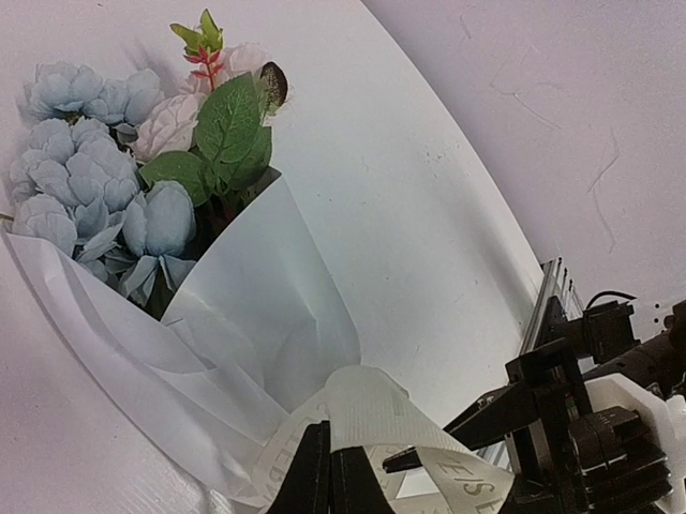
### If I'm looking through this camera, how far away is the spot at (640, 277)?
roughly 0.507 metres

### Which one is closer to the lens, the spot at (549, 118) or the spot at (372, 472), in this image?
the spot at (372, 472)

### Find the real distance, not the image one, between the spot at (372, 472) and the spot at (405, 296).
roughly 0.290 metres

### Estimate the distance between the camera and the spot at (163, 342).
roughly 0.141 metres

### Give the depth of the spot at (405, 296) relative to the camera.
roughly 0.350 metres

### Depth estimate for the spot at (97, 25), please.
roughly 0.242 metres

